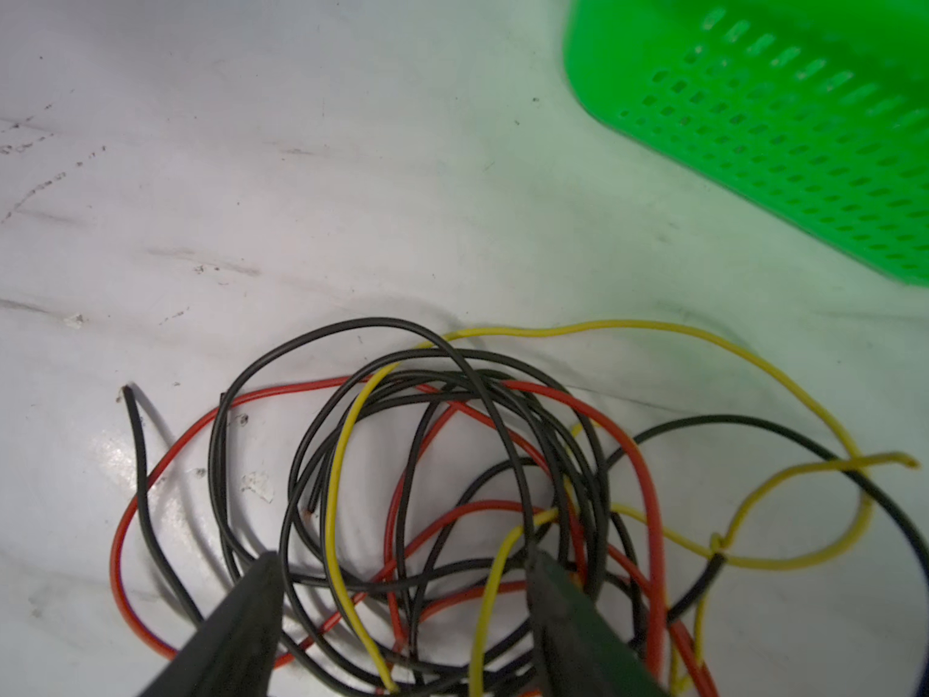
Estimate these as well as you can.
How far forward must the end effector still travel before its fingertips draw even with the green basket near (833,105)? Report lengths in inches. Number only.
=> 2.8
Determine the lateral and vertical displacement of the end effector required to align it with the green basket in the tool frame. Report lengths in inches. Number only. Positive means right and up.
=> (4.8, 3.7)
